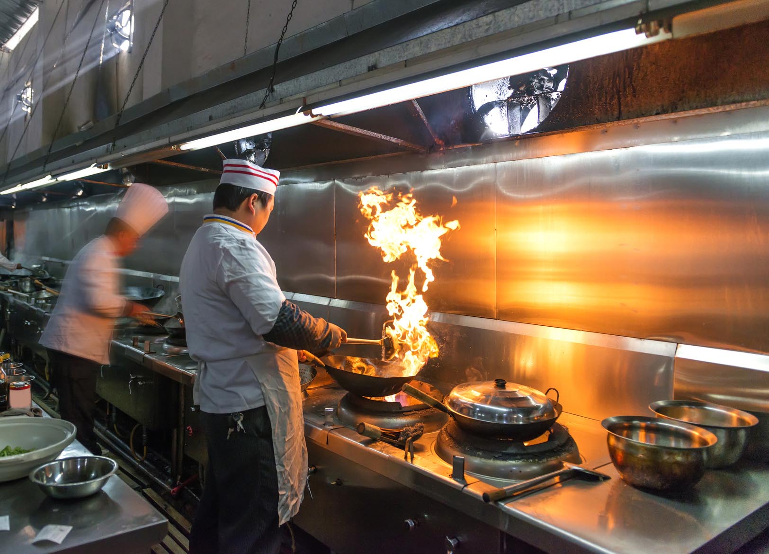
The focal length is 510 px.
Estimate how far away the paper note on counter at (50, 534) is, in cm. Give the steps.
Opposite edges: (32, 542), (72, 526)
Actual size: about 11.7 cm
Apparent size = sqrt((72 - 32)^2 + (542 - 526)^2) = 43 px
Distance = focal length * actual size / apparent size = 510 * 11.7 / 43 = 138.8 cm
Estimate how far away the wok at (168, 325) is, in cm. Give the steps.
Opposite edges: (151, 314), (183, 314)
Actual size: about 25.0 cm
Apparent size = 183 - 151 = 32 px
Distance = focal length * actual size / apparent size = 510 * 25.0 / 32 = 398.4 cm
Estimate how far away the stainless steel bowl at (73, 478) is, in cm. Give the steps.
Opposite edges: (29, 477), (117, 470)
Actual size: about 28.6 cm
Apparent size = sqrt((117 - 29)^2 + (477 - 470)^2) = 88 px
Distance = focal length * actual size / apparent size = 510 * 28.6 / 88 = 165.8 cm
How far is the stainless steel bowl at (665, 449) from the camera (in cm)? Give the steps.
Opposite edges: (601, 424), (716, 442)
Actual size: about 38.8 cm
Apparent size = sqrt((716 - 601)^2 + (442 - 424)^2) = 116 px
Distance = focal length * actual size / apparent size = 510 * 38.8 / 116 = 170.6 cm
